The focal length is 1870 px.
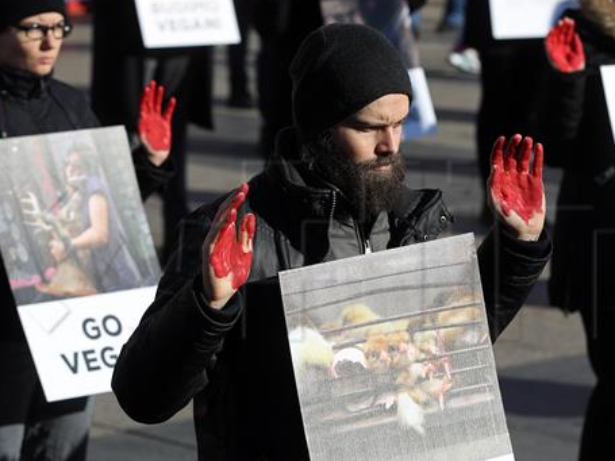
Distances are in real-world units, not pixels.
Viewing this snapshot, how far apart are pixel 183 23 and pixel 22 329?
431cm

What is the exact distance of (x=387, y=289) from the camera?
11.4ft

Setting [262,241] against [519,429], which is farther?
[519,429]

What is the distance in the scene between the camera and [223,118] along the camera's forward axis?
1503cm

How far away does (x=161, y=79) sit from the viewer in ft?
31.2

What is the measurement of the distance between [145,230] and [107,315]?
1.01 feet

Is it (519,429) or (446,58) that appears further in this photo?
(446,58)

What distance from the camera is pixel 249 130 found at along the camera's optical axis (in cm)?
1446

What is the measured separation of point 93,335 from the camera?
17.6 feet

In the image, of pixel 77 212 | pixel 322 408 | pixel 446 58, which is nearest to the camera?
pixel 322 408

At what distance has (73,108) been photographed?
566 cm

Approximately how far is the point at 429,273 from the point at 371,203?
0.59 ft

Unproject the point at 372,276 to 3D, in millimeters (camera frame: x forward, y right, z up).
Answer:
(3448, 120, -85)

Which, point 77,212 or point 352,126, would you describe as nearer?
point 352,126

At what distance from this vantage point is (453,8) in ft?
65.3

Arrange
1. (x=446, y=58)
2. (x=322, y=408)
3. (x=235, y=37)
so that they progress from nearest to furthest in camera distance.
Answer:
(x=322, y=408) → (x=235, y=37) → (x=446, y=58)

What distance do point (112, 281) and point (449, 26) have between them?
14.9 m

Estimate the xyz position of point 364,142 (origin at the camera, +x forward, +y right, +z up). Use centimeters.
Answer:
(357, 11, 17)

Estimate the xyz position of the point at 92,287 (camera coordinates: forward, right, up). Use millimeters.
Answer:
(5434, -624, -165)

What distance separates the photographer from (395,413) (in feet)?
11.5

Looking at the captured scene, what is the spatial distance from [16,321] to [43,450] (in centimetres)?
39

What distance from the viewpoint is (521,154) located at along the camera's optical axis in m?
3.83

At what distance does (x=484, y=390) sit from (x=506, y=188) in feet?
1.37
